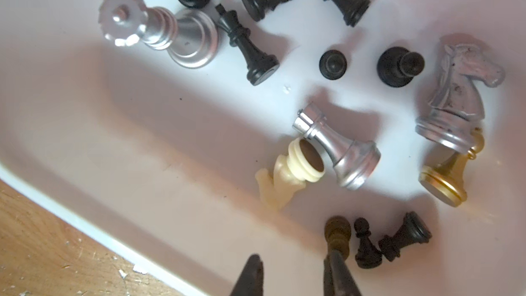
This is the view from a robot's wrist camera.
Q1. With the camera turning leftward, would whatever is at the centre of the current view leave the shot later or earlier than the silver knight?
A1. Later.

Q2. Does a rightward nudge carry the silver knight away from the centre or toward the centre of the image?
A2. Away from the centre.

